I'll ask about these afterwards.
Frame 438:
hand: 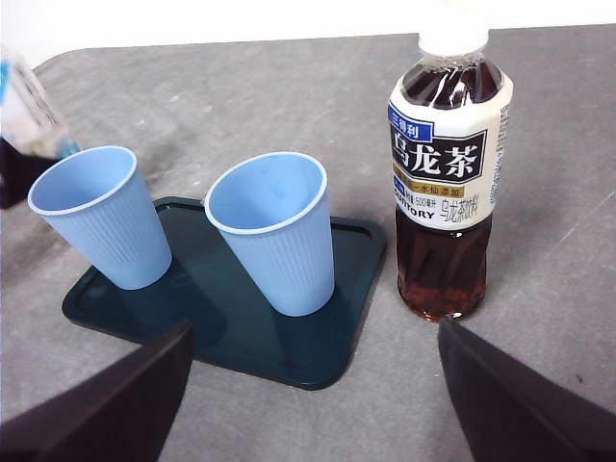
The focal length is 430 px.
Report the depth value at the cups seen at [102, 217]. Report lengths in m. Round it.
0.32 meters

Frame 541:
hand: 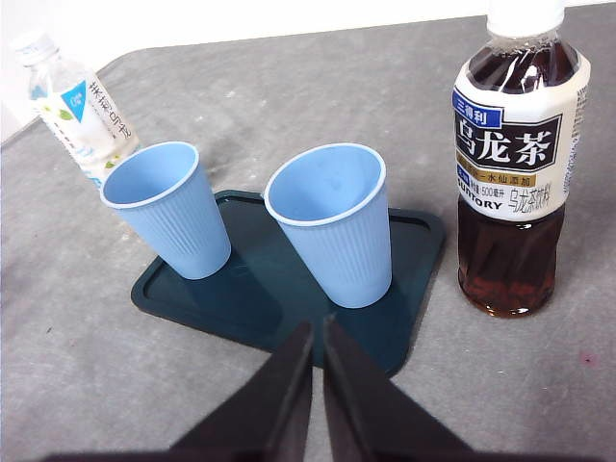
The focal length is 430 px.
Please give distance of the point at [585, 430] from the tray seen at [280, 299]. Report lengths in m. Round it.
0.22 meters

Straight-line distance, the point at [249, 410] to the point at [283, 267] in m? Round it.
0.31 meters

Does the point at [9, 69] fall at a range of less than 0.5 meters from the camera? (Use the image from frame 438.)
yes

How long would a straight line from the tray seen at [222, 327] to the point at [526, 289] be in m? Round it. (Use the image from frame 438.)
0.23 meters

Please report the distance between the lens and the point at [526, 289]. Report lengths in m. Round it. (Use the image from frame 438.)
0.32 meters

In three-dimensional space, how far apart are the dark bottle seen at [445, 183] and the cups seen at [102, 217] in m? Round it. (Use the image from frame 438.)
0.24 meters

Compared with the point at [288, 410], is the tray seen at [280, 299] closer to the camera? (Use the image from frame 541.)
no

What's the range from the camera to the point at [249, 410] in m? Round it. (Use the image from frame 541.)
0.08 meters

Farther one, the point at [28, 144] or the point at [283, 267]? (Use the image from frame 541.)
the point at [28, 144]

